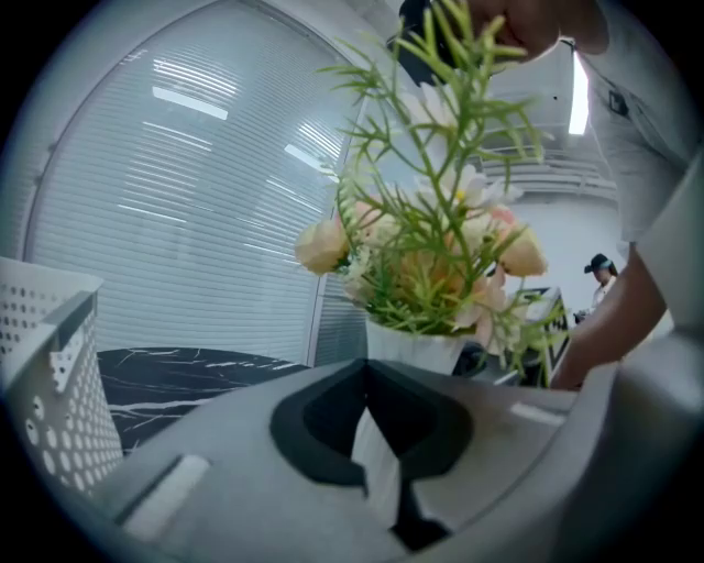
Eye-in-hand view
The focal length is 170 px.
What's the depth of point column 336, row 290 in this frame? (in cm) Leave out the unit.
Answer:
76
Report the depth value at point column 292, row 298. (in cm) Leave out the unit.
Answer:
62
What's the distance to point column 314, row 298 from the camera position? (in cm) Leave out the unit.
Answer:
68
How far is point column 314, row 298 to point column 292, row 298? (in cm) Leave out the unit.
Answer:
9
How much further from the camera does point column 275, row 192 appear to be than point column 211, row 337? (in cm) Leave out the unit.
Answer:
11
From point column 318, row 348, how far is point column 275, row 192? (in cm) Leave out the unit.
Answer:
65
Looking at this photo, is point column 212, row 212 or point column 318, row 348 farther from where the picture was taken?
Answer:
point column 318, row 348
